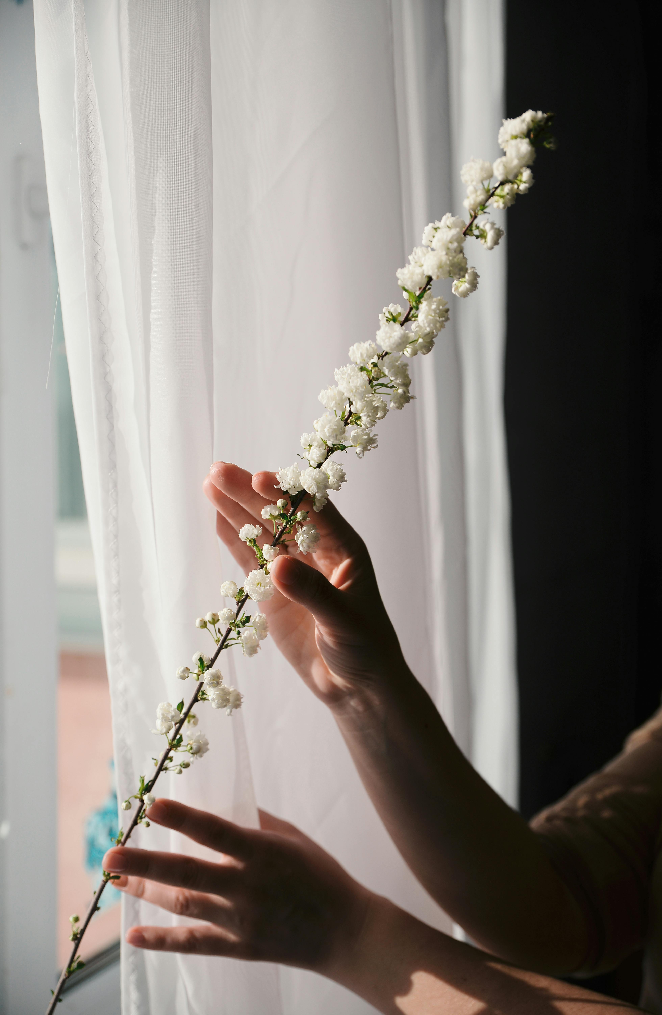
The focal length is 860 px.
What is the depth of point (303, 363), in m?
0.788
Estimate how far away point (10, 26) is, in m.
0.751
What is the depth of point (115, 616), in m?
0.671
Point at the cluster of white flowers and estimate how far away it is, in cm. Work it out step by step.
Pixel: (341, 432)
Edges: (49, 1011), (530, 110)
Size in the image = √((530 - 49)² + (1011 - 110)²) = 1021 px
True size ≈ 66.0 cm
Depth = focal length · true size / size in the image = 860 · 66.0 / 1021 = 55.6 cm
